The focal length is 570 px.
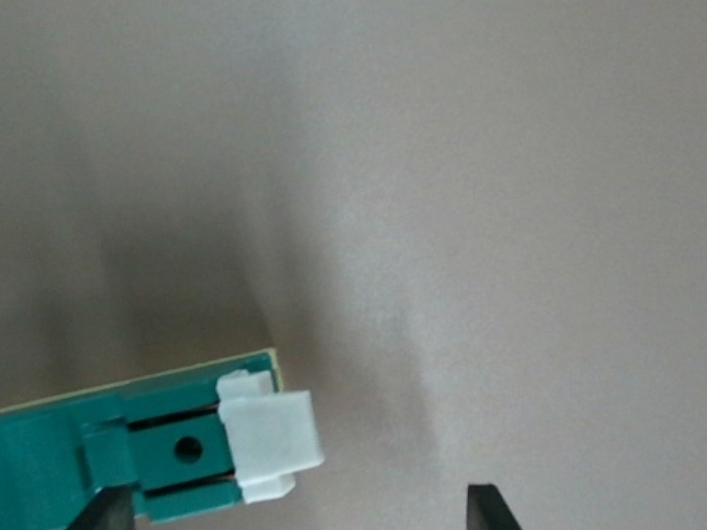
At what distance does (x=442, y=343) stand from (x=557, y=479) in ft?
0.243

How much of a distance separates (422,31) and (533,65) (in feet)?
0.156

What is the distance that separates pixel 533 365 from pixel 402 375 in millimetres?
54

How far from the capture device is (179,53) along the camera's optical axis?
0.226 m

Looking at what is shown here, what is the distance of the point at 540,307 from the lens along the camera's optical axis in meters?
0.235

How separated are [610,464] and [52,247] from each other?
0.240 meters

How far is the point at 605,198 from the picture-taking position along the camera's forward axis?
24.0 cm

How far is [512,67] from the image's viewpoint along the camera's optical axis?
0.787ft

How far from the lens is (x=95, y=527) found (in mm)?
123

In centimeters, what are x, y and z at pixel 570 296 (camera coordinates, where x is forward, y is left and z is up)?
(23.6, -8.9, -1.3)

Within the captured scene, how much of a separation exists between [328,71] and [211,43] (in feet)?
0.154

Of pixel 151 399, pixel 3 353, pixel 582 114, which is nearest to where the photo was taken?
pixel 151 399

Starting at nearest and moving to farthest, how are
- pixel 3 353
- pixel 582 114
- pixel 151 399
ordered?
pixel 151 399, pixel 3 353, pixel 582 114

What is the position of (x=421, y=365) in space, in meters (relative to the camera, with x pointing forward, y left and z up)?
(0.228, -0.027, -0.040)

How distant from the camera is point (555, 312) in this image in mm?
235

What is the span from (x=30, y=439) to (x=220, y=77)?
150 mm

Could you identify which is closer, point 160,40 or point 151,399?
point 151,399

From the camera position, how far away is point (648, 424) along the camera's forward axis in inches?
9.31

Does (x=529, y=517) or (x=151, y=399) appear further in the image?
(x=529, y=517)

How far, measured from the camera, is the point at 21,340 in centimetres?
21.3

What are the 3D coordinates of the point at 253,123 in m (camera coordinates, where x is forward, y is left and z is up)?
(0.228, 0.040, 0.056)

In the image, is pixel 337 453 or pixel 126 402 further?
pixel 337 453

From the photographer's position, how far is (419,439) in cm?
22.6
